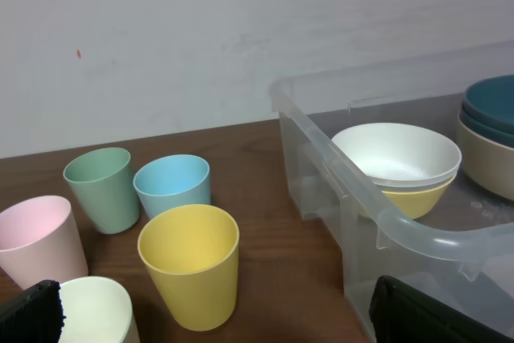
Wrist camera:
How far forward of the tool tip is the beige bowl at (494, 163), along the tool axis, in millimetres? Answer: Still 211 millimetres.
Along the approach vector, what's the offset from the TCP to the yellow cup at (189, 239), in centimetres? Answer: Around 16.2 centimetres to go.
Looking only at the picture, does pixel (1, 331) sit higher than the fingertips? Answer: No.
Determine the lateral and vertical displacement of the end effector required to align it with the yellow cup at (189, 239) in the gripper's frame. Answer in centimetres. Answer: Move the gripper 1.8 centimetres left and 9.9 centimetres down.
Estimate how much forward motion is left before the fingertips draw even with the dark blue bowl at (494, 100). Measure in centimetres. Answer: Approx. 29.4 centimetres.
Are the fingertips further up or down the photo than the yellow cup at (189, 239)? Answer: In the photo, the fingertips appear further down.
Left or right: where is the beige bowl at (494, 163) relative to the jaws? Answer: For the beige bowl at (494, 163), it's right.
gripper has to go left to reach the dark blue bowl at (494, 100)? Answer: No
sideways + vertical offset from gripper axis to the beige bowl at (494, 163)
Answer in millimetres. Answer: Aligning the claw with the beige bowl at (494, 163) in the end effector's frame takes 271 millimetres right and 47 millimetres down.
